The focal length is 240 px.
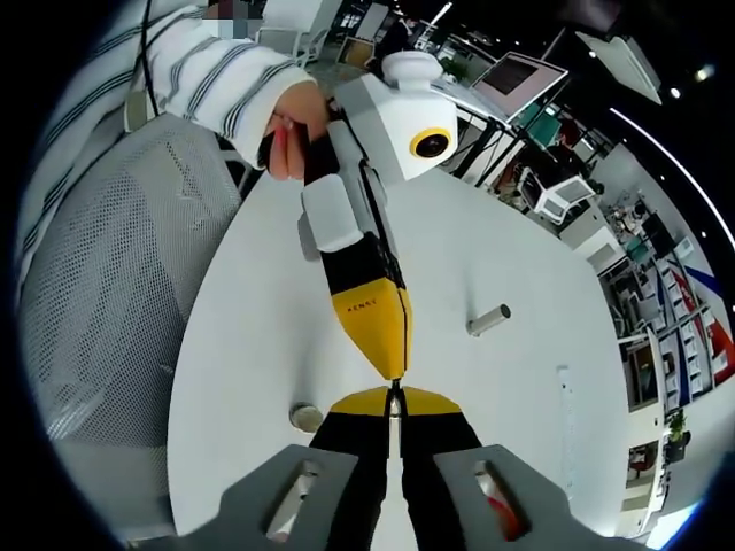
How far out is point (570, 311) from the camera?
1.543 ft

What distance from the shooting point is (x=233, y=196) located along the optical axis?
0.266 metres

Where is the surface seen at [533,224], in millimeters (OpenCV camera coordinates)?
(449, -168, 612)

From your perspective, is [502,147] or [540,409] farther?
[502,147]

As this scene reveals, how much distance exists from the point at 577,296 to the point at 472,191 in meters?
0.429

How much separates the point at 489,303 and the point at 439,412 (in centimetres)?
31.1

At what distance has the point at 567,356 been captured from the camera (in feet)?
1.260

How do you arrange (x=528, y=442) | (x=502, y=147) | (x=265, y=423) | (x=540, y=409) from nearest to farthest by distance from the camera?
(x=265, y=423) < (x=528, y=442) < (x=540, y=409) < (x=502, y=147)

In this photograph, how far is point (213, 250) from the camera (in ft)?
0.819

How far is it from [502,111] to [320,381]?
0.677 m

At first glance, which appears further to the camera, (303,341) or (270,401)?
(303,341)

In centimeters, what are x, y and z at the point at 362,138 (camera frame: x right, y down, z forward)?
(-1.1, -7.7, 11.5)

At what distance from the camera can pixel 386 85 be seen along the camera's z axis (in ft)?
0.344

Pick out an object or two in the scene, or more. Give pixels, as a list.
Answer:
- cotter pin (395,406)

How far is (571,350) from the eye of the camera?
1.311ft

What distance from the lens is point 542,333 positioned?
1.247ft

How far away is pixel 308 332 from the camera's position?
0.233m

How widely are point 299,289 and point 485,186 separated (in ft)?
7.088
